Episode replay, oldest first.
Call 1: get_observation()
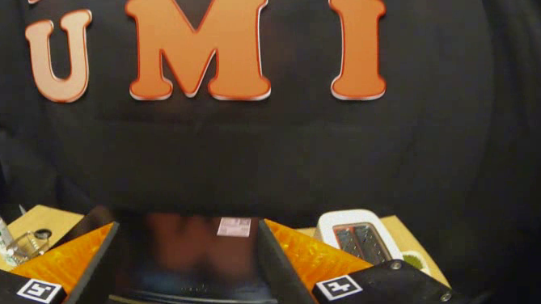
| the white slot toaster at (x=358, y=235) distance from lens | 41.8 cm |
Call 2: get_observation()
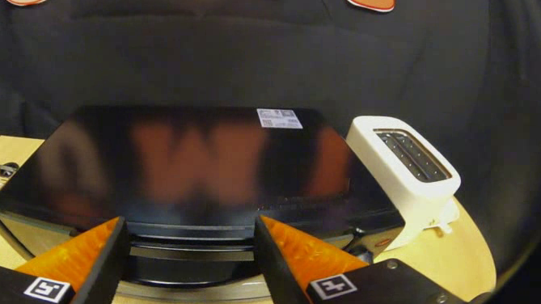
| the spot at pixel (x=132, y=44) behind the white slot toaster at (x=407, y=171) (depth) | 17.3 cm |
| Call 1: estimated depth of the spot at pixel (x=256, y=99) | 61.5 cm |
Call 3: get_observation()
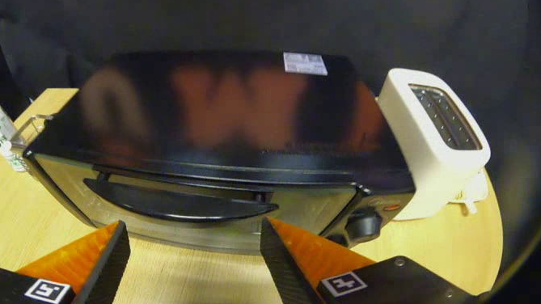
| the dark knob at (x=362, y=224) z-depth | 19.5 cm |
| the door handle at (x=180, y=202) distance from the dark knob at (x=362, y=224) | 13.9 cm |
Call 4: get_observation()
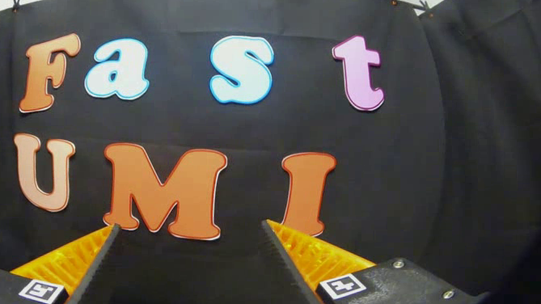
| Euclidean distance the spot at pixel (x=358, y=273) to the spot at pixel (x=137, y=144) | 72.1 cm |
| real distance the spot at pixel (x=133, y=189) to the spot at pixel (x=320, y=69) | 69.1 cm |
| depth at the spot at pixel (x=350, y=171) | 76.8 cm |
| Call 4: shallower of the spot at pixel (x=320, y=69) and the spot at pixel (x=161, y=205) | the spot at pixel (x=161, y=205) |
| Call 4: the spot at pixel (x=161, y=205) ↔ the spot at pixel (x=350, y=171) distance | 55.2 cm |
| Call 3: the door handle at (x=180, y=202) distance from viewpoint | 16.5 cm |
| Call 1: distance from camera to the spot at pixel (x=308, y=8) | 54.1 cm |
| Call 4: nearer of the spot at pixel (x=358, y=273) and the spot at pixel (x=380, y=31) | the spot at pixel (x=358, y=273) |
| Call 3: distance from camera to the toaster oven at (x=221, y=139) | 18.6 cm |
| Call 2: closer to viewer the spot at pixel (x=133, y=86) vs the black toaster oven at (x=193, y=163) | the black toaster oven at (x=193, y=163) |
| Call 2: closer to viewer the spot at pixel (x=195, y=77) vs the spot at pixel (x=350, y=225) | the spot at pixel (x=350, y=225) |
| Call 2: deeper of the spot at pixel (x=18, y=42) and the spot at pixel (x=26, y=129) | the spot at pixel (x=26, y=129) |
